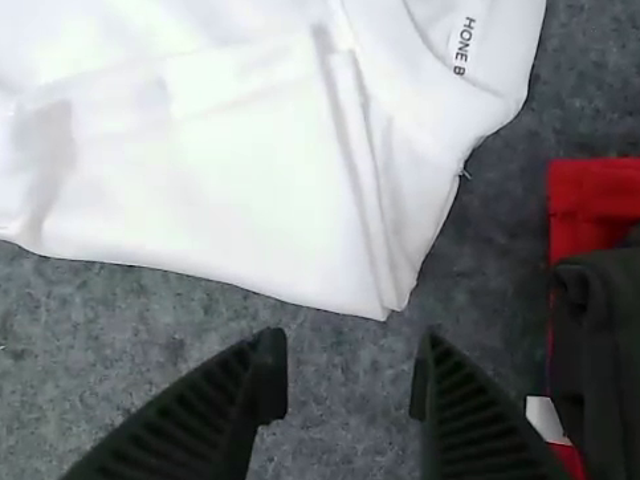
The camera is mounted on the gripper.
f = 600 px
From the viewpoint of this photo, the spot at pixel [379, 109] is 20.7cm away.
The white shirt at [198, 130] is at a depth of 19.7cm.
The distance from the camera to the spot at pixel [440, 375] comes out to 11.4cm.
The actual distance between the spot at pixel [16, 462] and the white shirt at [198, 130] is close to 13.0cm.
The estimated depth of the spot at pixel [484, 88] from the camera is 20.6cm.
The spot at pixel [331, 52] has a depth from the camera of 20.6cm.
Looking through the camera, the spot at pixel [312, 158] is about 19.1cm away.
